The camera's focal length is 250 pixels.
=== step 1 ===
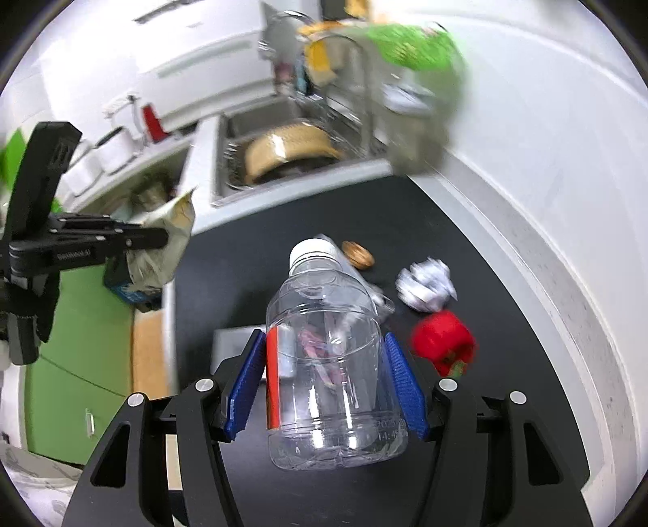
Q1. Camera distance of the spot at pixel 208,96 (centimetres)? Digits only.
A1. 77.2

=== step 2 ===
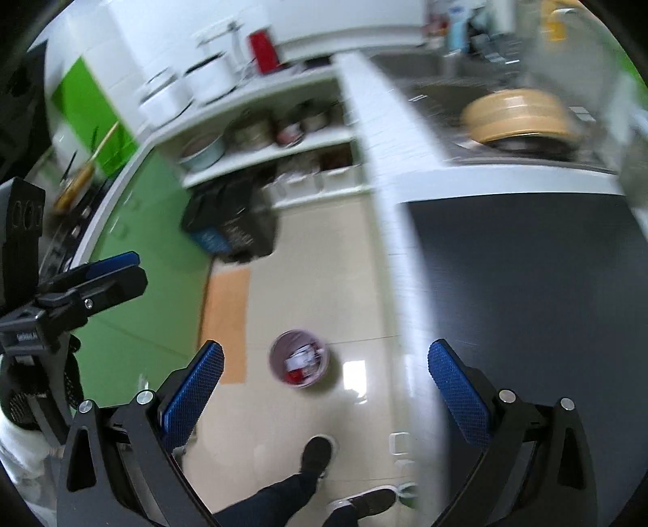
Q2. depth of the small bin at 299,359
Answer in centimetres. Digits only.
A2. 96.2

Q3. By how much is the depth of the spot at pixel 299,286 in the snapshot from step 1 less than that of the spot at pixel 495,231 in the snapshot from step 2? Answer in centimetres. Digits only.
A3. 7.2

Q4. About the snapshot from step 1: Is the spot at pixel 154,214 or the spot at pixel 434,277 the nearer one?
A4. spot at pixel 154,214

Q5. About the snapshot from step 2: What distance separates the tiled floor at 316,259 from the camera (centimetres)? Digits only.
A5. 123.7

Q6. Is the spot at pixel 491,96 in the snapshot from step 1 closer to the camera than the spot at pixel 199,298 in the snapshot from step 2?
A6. Yes

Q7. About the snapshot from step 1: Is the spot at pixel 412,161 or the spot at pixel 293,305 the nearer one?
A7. spot at pixel 293,305

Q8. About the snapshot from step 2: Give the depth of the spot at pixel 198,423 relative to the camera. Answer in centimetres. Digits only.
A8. 95.0

